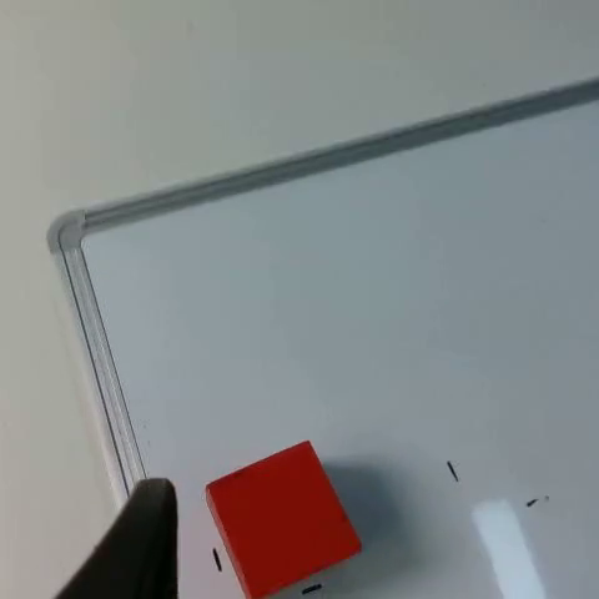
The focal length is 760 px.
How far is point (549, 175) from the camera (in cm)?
45.6
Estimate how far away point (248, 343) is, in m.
0.401
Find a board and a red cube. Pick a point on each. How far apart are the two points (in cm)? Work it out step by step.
Board: pixel (388, 300), depth ≈ 41.5 cm
Red cube: pixel (280, 517), depth ≈ 30.9 cm
Difference in the image plane ≈ 11.2 cm
Depth difference = 41.5 - 30.9 = 10.6 cm
Distance = √(difference in the image plane² + depth difference²) = √(11.2² + 10.6²) = 15.4 cm
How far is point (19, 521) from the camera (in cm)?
36.0
